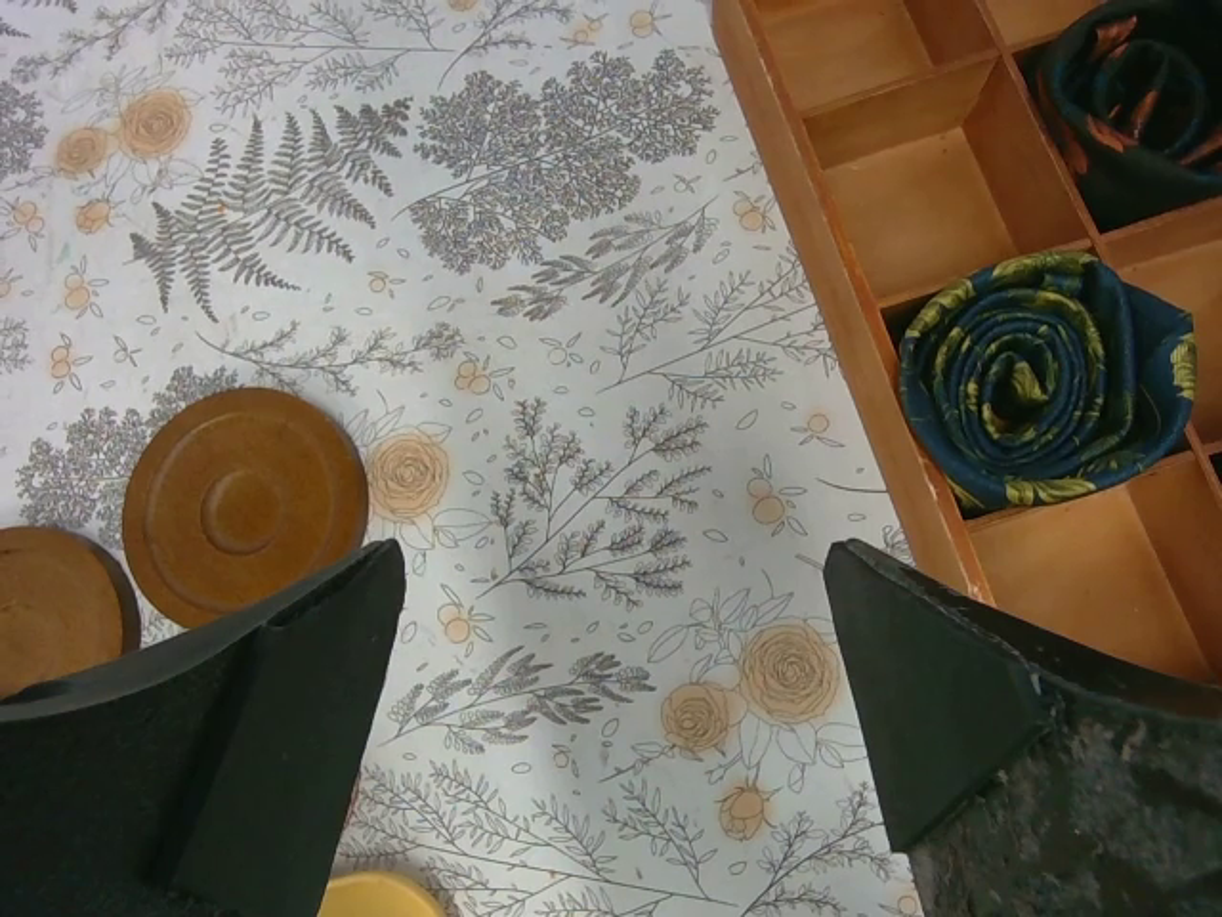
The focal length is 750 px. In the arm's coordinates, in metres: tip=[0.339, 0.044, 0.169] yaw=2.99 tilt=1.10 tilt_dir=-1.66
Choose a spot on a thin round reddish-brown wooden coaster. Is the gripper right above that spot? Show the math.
Thin round reddish-brown wooden coaster: pixel (249, 495)
Going straight down, the gripper lands at: (667, 598)
Gap right in the image ≈ -0.184 m
Gap up in the image ≈ 0.045 m
Image right, in the arm's axes = (cos(yaw), sin(yaw)) = (cos(2.99), sin(2.99)) = (-0.989, 0.151)
Image up, in the arm's axes = (-sin(yaw), cos(yaw)) = (-0.151, -0.989)
Move = gap right × image right + gap up × image up = -0.184 × (-0.989, 0.151) + 0.045 × (-0.151, -0.989) = (0.175, -0.072) m
Target = tip + move = (0.339, 0.044) + (0.175, -0.072) = (0.514, -0.028) m
Distance to move = √(0.175² + (-0.072)²) = 0.189 m
Lined up (within 0.02 m)? 0.189 ≥ 0.02, so no
